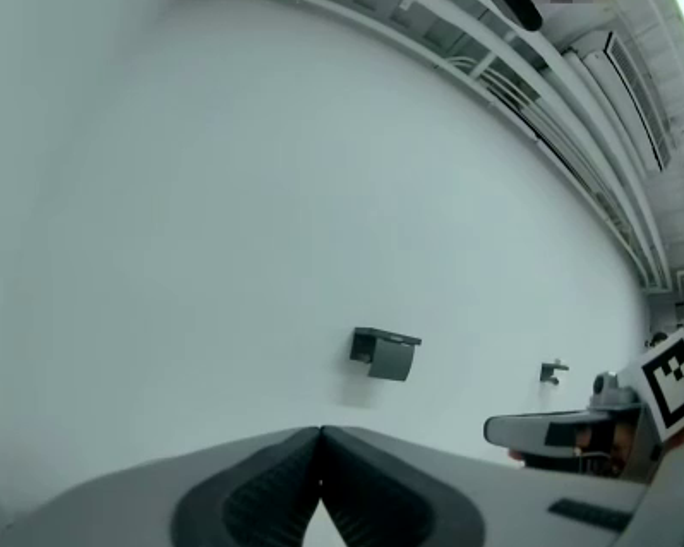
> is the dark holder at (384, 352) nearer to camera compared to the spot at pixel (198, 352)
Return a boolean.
False
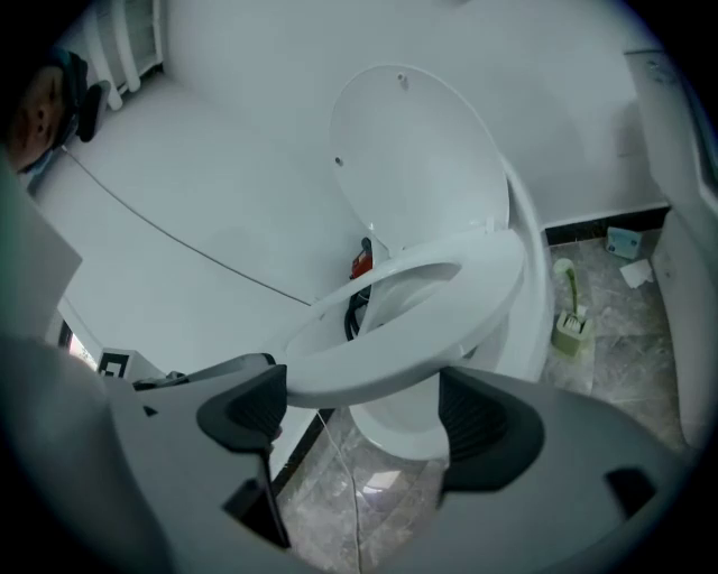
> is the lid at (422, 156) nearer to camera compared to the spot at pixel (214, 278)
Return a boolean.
True
